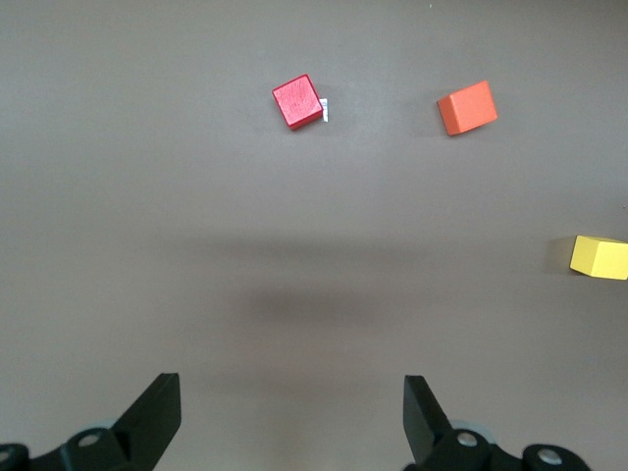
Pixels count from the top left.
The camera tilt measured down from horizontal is 80 deg.
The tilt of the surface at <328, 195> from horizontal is 0 deg.
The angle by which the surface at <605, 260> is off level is 5 deg.
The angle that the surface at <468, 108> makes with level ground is 1 deg.
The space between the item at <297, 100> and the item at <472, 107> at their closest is 151 millimeters.
